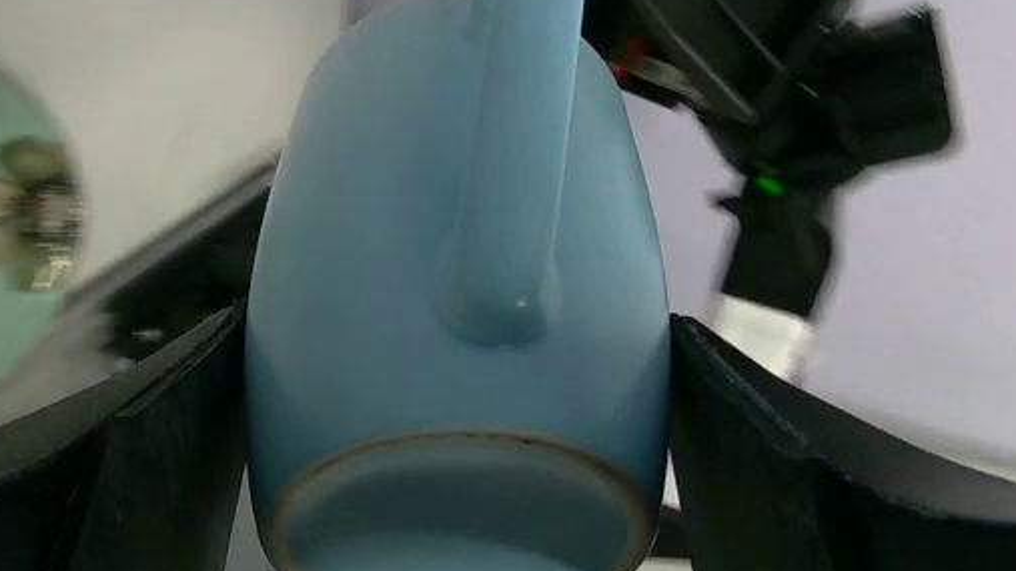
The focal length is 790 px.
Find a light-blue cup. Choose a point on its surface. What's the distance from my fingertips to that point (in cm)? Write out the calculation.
Where the fingertips would meet: pixel (465, 327), depth ≈ 14.9 cm
Light-blue cup: pixel (455, 343), depth ≈ 10.5 cm
Ahead = object depth - fingertip depth = 10.5 - 14.9 = -4.4 cm
Right of the fingertips ≈ 0.1 cm
Down from the fingertips ≈ -0.3 cm
Total distance = sqrt(ahead^2 + right^2 + down^2) = sqrt((-4.4)^2 + 0.1^2 + (-0.3)^2) = 4.4 cm
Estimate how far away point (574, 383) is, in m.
0.11
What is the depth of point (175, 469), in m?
0.10
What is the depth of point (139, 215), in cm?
57.0
